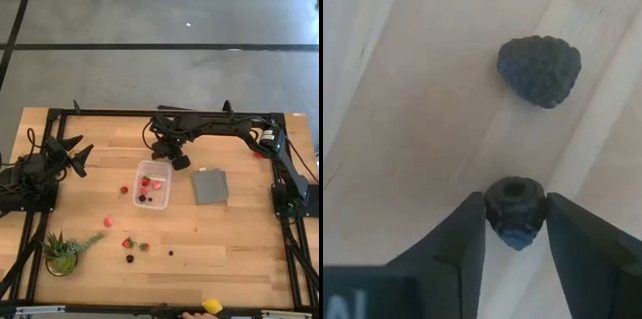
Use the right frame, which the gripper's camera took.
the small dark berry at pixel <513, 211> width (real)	2.3 cm
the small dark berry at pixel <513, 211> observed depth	9.7 cm
